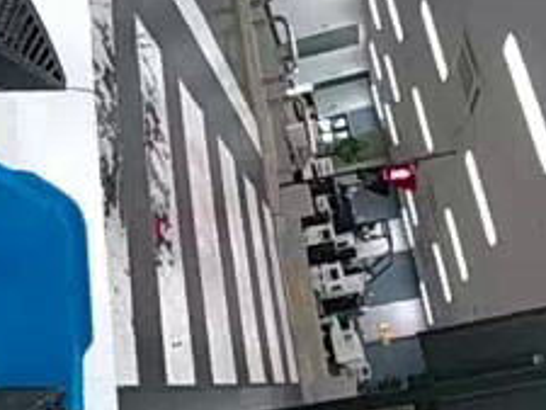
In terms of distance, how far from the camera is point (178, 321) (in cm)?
287.6

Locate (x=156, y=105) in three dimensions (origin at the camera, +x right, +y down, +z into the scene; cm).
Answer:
(-72.9, -61.9, 331.4)

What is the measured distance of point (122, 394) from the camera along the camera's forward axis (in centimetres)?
209.0

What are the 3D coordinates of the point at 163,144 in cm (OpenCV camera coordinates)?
(-68.0, -37.4, 328.5)

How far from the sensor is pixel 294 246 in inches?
300.03

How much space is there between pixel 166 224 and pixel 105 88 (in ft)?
2.733

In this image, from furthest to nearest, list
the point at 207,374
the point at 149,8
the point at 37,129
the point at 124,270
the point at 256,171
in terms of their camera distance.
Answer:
1. the point at 256,171
2. the point at 149,8
3. the point at 207,374
4. the point at 124,270
5. the point at 37,129

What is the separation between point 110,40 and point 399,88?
17.577 feet

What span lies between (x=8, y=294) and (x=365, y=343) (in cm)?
857.9

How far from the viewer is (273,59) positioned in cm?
771.3

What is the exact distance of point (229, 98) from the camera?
575.8 centimetres

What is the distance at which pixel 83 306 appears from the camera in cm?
40.8

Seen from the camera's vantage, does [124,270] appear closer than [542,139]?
Yes

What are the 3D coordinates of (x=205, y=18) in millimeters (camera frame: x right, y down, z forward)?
(-694, -1895, 5444)

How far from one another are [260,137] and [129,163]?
460.7 centimetres

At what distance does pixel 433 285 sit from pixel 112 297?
22.390 ft

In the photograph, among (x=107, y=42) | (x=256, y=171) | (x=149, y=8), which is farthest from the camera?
(x=256, y=171)

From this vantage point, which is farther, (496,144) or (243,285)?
(496,144)

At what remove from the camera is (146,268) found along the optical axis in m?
2.613

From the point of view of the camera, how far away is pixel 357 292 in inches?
333.67

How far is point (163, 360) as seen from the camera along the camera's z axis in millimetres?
2564

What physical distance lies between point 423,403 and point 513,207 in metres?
4.476

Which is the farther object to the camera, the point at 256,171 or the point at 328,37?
the point at 328,37
